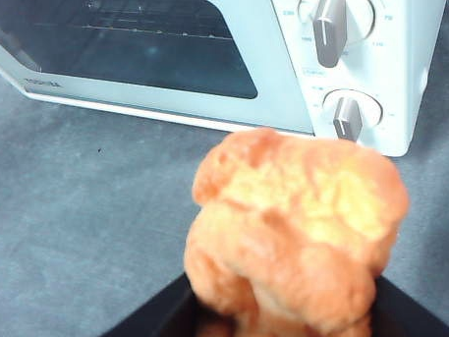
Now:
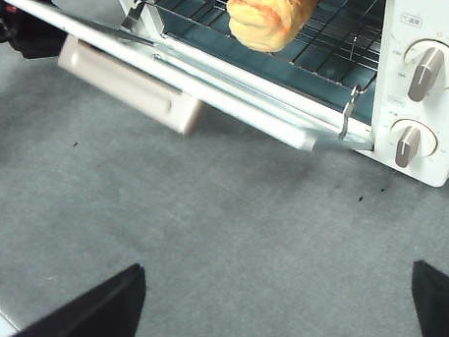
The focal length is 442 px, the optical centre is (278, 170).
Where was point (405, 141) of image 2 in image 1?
[341, 119]
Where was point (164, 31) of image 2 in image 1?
[41, 71]
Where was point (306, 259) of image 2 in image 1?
hidden
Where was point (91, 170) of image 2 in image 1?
[7, 258]
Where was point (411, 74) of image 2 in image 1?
[312, 34]
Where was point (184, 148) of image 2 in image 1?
[105, 200]
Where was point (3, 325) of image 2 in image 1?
out of view
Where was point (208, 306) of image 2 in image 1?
out of view
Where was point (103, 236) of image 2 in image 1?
[36, 335]
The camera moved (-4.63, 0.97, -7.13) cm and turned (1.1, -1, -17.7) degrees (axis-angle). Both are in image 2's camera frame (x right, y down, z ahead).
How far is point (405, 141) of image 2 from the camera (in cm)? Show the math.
Same point in image 1: (341, 119)
Lens distortion: small
With the camera's turn undone = (341, 119) rotated by (-1.1, 1, 17.7) degrees = (360, 150)
Parallax in x = 360 - 405 = -45 px
Pixels from centre = 360 - 278 = 82 px
Depth = (focal length * move right - pixels from centre * move ahead) / parallax = (442 * (-4.63) - 82 * (-7.13)) / (-45) = (-2046.46 - (-584.66)) / (-45) = -1461.8 / (-45) = 32.5 cm
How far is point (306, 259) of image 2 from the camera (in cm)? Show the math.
Same point in image 1: hidden, so can't triangulate
Depth ~ 37.8 cm
